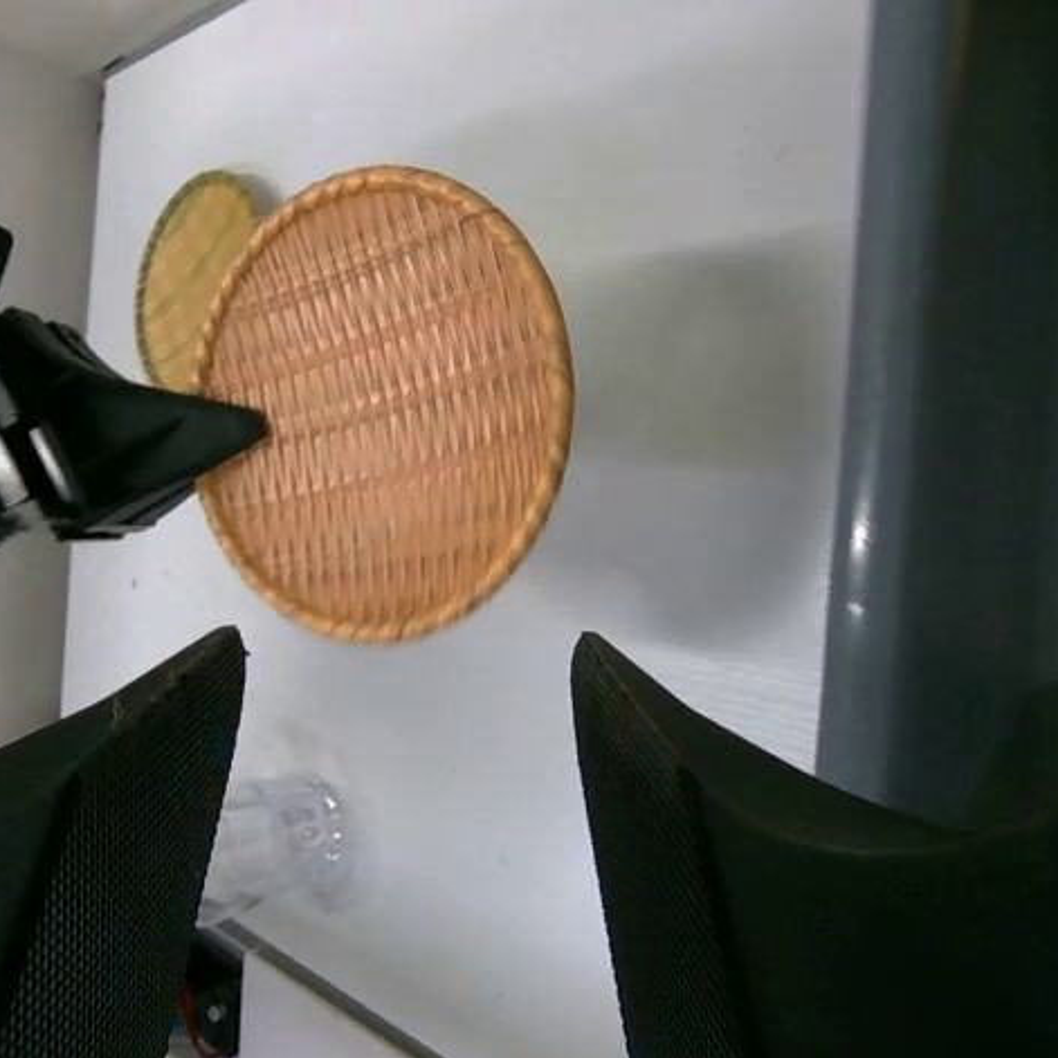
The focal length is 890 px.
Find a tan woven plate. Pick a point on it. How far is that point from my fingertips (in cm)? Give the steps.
Where the fingertips would meet: pixel (405, 646), depth ≈ 14.9 cm
Tan woven plate: pixel (387, 320), depth ≈ 33.2 cm
Forward = object depth − fingertip depth = 33.2 − 14.9 = 18.3 cm
Right of the fingertips ≈ -1.4 cm
Down from the fingertips ≈ -9.9 cm
Straight-line distance = √(forward² + right² + down²) = √(18.3² + (-1.4)² + (-9.9)²) = 20.9 cm
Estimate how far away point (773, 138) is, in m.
0.390
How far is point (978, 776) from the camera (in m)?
0.272
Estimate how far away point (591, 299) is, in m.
0.454
